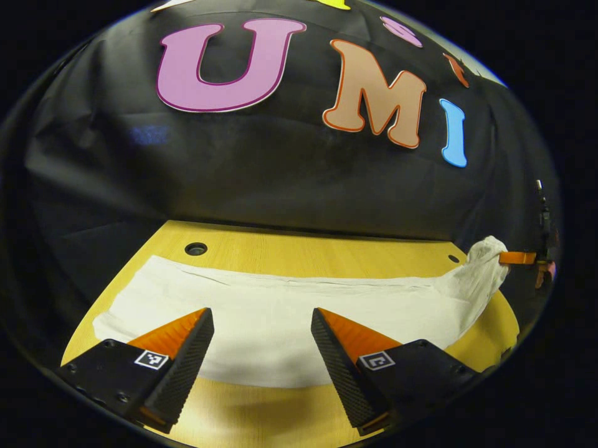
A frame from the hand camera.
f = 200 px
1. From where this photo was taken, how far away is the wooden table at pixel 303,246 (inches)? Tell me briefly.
About 20.5 inches from the camera.
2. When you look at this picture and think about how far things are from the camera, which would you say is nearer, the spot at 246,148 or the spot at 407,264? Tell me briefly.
The spot at 246,148 is nearer the lens.
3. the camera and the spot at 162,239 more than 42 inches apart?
no
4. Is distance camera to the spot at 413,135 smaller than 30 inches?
yes
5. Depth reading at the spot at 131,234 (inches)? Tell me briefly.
It's roughly 17.6 inches from the lens.
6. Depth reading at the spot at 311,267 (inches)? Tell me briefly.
17.4 inches.
